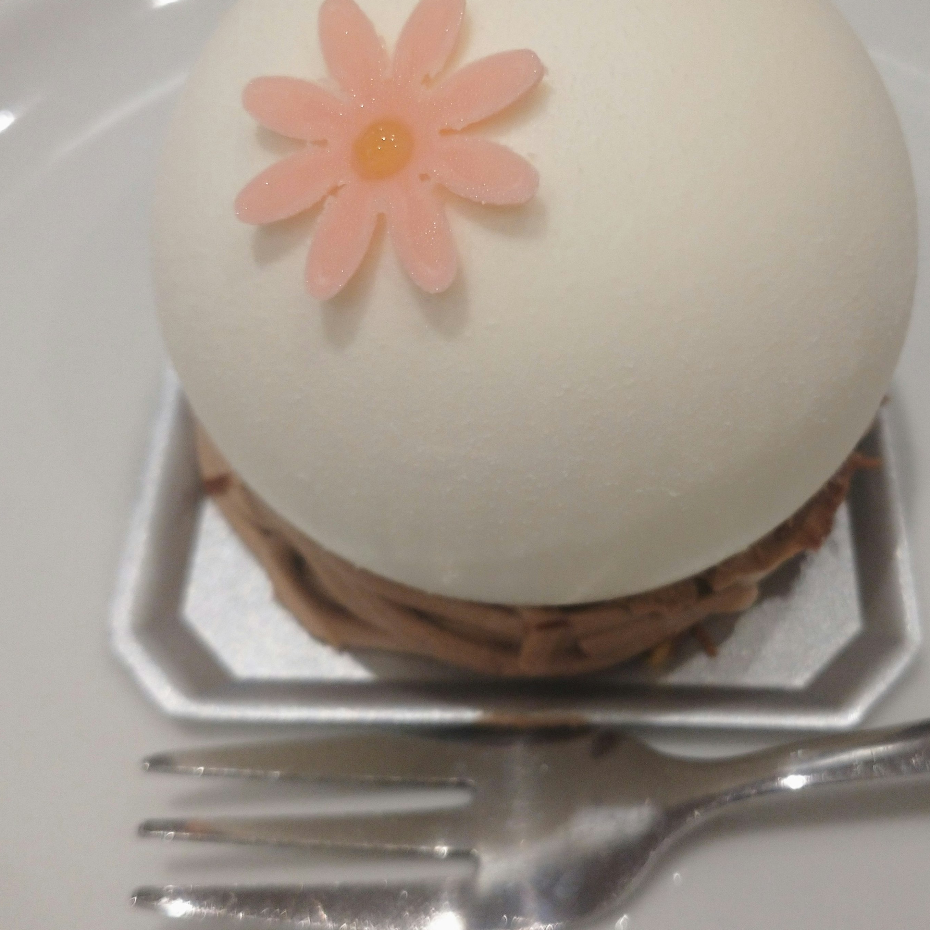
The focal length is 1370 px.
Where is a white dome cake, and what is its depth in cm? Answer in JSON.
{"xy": [556, 296], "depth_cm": 11.2}
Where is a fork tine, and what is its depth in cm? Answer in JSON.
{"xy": [335, 760], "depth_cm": 13.8}
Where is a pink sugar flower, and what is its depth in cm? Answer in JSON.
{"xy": [389, 143], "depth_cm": 11.4}
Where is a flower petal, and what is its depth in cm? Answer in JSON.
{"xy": [295, 108], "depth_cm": 11.7}
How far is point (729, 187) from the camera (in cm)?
11.6
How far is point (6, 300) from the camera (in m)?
0.176
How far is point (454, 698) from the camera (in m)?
0.146
